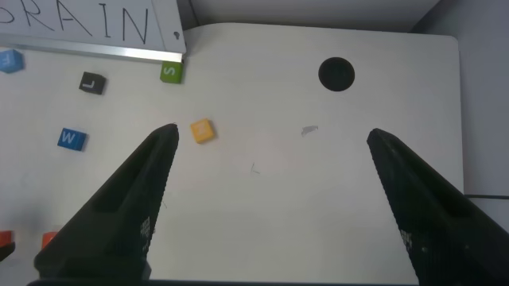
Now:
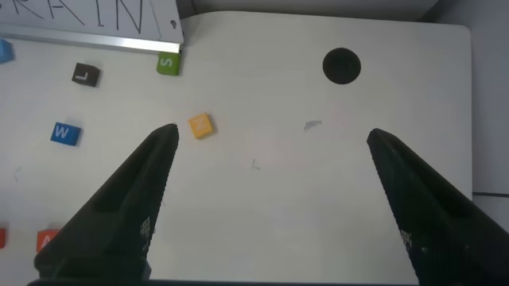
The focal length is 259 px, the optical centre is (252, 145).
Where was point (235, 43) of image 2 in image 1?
[234, 53]
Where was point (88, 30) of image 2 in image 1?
[96, 41]
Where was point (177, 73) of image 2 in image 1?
[180, 81]
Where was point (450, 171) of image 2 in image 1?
[443, 174]
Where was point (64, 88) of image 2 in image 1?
[70, 96]
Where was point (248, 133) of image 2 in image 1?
[247, 138]
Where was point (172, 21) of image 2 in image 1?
[175, 33]
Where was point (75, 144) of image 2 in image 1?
[80, 149]
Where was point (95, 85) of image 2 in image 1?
[100, 93]
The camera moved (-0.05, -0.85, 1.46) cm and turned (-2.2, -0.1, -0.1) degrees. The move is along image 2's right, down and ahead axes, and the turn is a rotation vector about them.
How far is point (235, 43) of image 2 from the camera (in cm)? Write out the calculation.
Match in image 1: (234, 53)
Lens distortion: small
Without the rotation = (234, 53) rotated by (2.2, 0.1, 0.1) degrees = (234, 42)
Shift in x = 234 - 235 = -1 px, too small to triangulate
Depth ~ 40.7 cm
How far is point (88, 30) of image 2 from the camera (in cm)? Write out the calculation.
Match in image 1: (96, 41)
Lens distortion: small
Without the rotation = (96, 41) rotated by (2.2, 0.1, 0.1) degrees = (94, 29)
Shift in x = 94 - 88 = 6 px, too small to triangulate
Depth ~ 39.2 cm
